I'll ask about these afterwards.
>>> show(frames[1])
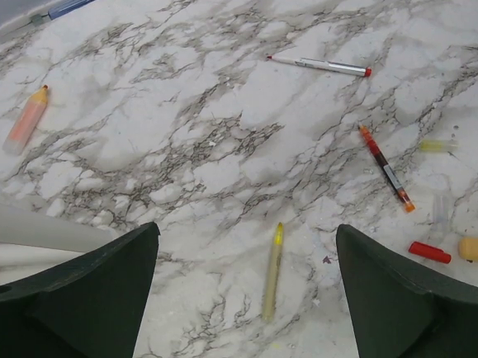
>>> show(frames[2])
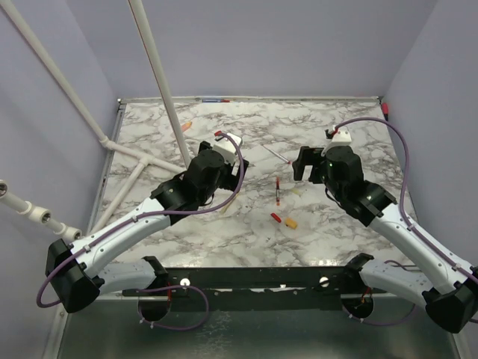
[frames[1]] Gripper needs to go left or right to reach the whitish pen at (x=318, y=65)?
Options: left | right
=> right
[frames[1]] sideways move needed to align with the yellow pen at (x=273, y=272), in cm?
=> 1.9 cm to the right
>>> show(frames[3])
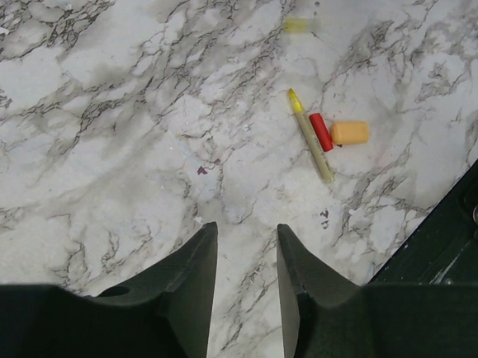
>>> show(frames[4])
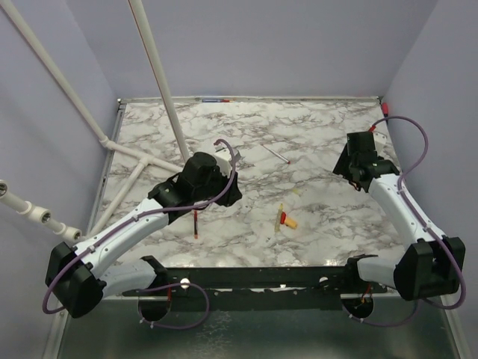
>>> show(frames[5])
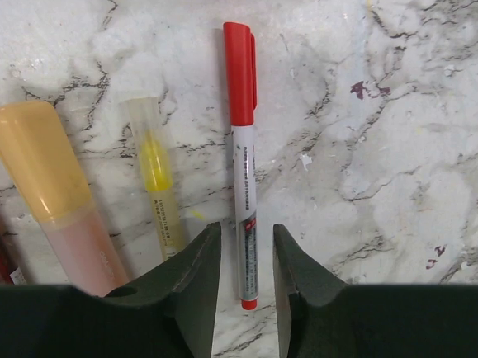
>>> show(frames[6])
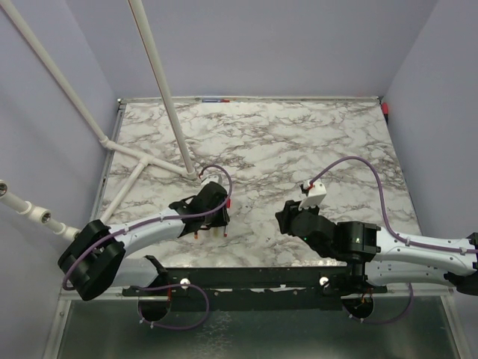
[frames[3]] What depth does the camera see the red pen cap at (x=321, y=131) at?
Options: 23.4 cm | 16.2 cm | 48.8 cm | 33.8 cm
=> 33.8 cm
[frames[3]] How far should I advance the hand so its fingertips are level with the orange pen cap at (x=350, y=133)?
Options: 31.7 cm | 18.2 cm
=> 18.2 cm
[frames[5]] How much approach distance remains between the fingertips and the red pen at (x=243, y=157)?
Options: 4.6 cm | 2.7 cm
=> 2.7 cm
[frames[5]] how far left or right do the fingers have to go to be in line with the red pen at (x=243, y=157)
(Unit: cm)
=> 0.2 cm to the left
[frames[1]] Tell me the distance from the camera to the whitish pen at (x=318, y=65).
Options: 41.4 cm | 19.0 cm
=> 41.4 cm
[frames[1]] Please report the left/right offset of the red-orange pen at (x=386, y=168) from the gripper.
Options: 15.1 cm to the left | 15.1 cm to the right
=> 15.1 cm to the right
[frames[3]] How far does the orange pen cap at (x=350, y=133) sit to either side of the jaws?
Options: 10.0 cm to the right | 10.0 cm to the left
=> 10.0 cm to the right
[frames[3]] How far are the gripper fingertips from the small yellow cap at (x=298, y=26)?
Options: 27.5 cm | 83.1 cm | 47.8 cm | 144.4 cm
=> 27.5 cm
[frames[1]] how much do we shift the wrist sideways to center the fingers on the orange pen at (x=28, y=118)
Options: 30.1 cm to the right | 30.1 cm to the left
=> 30.1 cm to the left
